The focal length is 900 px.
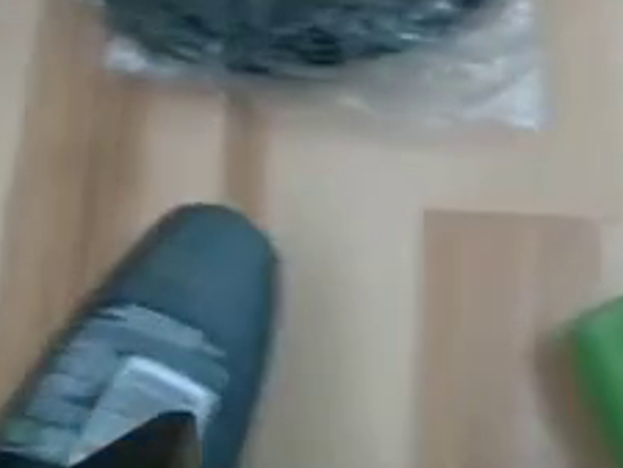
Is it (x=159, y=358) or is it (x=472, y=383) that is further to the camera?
(x=472, y=383)

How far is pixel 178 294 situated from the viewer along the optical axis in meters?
0.161

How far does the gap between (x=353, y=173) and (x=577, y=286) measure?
0.172ft

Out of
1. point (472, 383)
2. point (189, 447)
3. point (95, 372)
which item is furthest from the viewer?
point (472, 383)

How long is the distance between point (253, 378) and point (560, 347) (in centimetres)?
6.5

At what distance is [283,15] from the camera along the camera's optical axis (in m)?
0.191

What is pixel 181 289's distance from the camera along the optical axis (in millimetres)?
162

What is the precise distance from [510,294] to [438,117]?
0.135 ft

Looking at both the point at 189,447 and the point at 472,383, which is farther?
the point at 472,383

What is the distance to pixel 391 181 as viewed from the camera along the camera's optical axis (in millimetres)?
192

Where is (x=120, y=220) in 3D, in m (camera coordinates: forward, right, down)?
(0.189, -0.040, -0.003)

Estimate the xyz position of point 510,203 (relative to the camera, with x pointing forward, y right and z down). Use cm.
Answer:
(19.1, 4.2, -0.6)

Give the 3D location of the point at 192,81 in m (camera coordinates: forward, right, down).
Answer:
(0.195, -0.025, -0.032)

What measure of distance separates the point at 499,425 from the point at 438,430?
0.041 feet

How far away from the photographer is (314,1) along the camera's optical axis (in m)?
0.192

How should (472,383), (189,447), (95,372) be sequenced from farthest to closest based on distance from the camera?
1. (472,383)
2. (95,372)
3. (189,447)

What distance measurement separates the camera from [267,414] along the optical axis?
0.585 ft

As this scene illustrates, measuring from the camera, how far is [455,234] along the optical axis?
0.189 metres

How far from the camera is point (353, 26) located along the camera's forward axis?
0.192 meters

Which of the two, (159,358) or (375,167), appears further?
(375,167)

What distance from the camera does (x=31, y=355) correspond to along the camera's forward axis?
0.181m

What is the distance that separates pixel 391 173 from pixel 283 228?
26 mm
